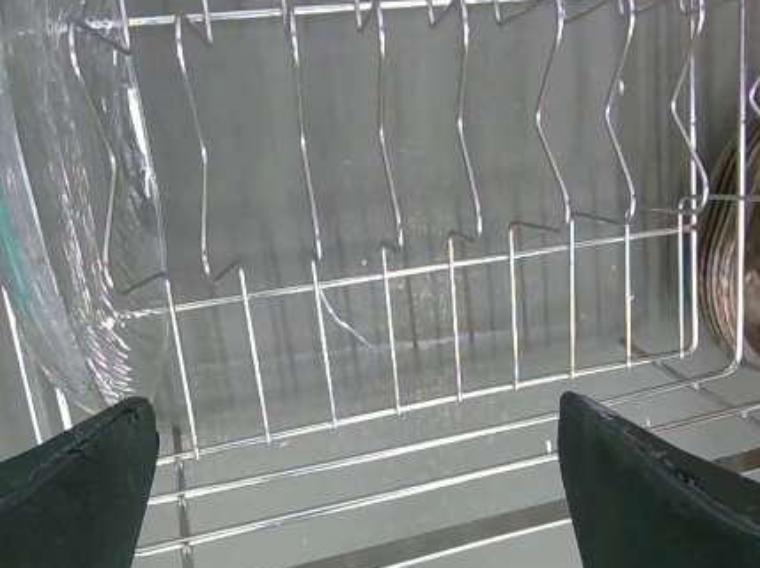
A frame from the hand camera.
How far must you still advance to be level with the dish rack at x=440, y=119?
About 19.4 centimeters
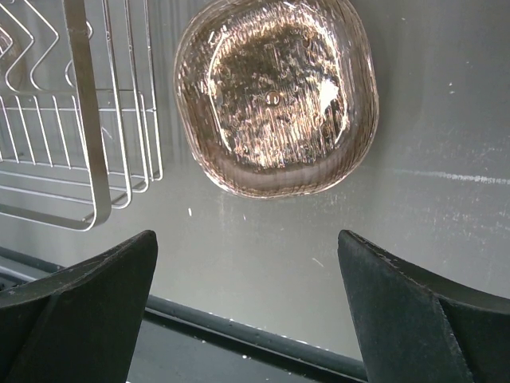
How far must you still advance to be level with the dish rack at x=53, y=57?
About 25.2 centimeters
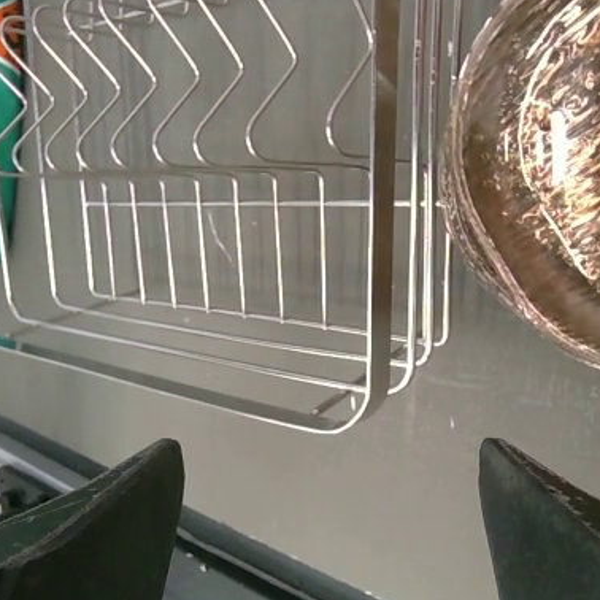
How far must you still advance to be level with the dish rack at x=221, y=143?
About 26.4 centimeters
